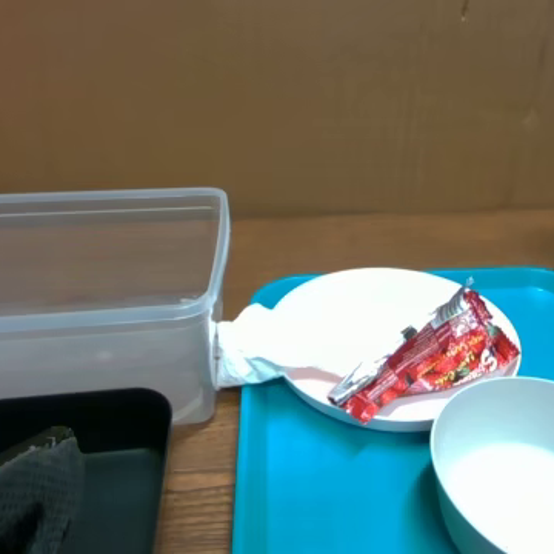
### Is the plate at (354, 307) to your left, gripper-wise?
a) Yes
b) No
b

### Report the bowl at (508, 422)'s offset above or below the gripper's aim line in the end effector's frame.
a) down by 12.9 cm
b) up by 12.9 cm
a

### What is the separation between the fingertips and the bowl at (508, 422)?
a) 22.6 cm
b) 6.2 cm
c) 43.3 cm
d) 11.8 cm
a

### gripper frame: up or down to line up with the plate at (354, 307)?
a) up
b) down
b

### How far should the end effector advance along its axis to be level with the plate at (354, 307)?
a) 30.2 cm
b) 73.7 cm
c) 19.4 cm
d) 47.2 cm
a

